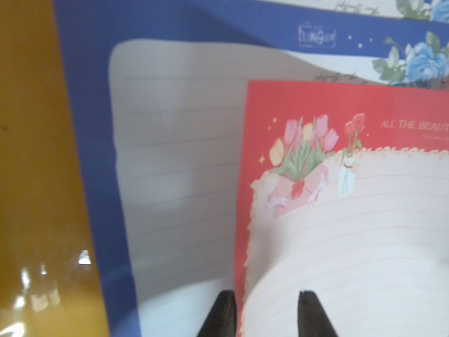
**Question:** Does reaching the stationery paper located at (x=403, y=190) mean moving the hand left or right?
**Answer:** right

**Question:** how far in front of the tool tip is the stationery paper located at (x=403, y=190), along the approach
**Answer:** 37 millimeters

**Question:** Please report the up or down distance, in the wrist camera image, between the gripper's pointing line and the stationery paper located at (x=403, y=190).
**Answer:** 18 millimeters up

